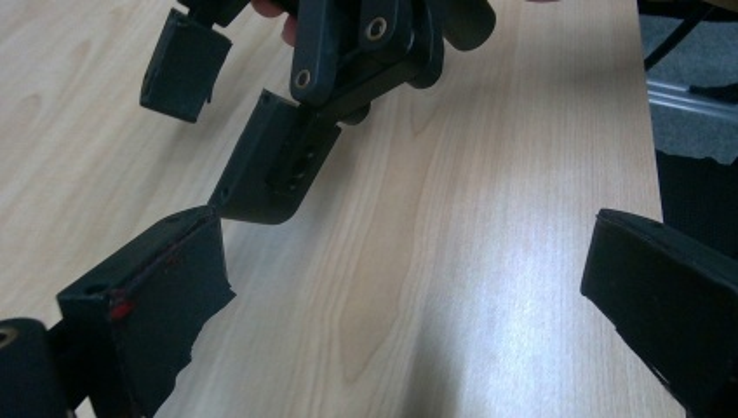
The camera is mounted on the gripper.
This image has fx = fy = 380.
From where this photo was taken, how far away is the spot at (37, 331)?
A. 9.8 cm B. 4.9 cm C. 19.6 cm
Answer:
B. 4.9 cm
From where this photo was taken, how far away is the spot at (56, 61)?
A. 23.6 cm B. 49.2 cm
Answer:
A. 23.6 cm
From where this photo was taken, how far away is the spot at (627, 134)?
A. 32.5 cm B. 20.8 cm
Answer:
B. 20.8 cm
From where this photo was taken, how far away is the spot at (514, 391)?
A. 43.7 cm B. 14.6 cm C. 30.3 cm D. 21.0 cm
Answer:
B. 14.6 cm
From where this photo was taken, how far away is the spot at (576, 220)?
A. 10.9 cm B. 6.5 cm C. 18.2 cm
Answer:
C. 18.2 cm
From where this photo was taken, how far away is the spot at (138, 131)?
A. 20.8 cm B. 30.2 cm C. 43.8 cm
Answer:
A. 20.8 cm
